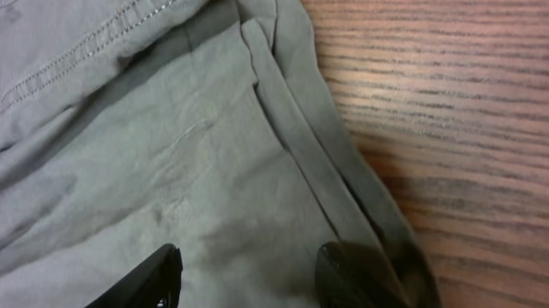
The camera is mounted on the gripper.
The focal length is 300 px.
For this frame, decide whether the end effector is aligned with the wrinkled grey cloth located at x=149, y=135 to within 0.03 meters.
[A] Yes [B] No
B

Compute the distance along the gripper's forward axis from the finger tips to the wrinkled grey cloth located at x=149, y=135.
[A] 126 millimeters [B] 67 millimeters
B

